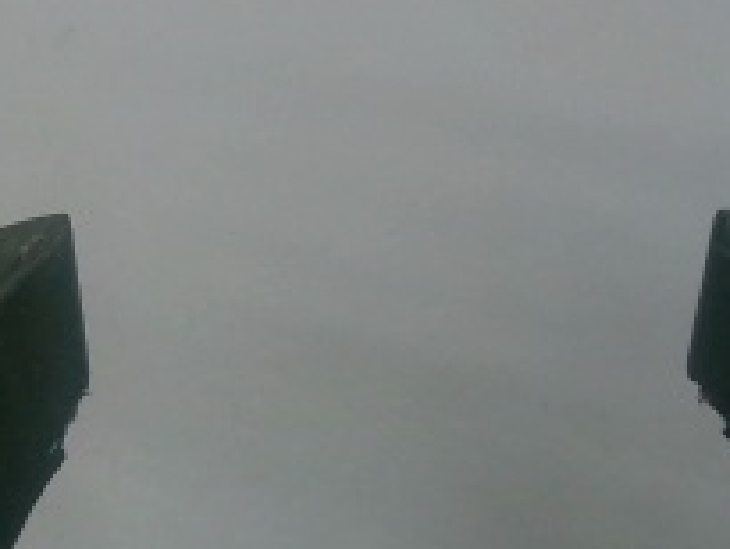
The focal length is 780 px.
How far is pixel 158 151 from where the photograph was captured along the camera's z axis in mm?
185

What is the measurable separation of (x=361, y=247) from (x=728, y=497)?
85 millimetres

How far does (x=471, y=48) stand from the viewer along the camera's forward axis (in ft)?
0.640

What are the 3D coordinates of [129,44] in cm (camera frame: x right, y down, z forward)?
(-6.3, -6.1, 20.3)

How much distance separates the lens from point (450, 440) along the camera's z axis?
0.488ft

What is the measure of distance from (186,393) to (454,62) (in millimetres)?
104

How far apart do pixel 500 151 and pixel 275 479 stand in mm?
89

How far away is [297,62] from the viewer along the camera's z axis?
0.196 metres

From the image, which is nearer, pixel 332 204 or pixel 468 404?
pixel 468 404

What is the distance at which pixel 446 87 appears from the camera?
0.622 feet

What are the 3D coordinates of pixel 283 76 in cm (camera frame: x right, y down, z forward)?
(-2.1, -5.0, 19.4)

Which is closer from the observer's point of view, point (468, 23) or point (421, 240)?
point (421, 240)

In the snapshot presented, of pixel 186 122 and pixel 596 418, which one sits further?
pixel 186 122

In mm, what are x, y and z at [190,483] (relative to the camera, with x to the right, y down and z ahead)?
(-33, 40, 146)

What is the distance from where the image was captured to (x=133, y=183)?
0.180 meters

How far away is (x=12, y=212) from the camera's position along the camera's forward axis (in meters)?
0.178

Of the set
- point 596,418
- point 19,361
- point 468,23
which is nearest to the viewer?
point 19,361

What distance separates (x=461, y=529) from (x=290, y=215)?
7.6 cm

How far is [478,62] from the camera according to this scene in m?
0.193

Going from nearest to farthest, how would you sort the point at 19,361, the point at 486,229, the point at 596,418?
the point at 19,361, the point at 596,418, the point at 486,229

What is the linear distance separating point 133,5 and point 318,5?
5.2 cm

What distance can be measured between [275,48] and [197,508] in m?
0.116

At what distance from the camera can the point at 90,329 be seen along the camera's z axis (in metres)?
0.163
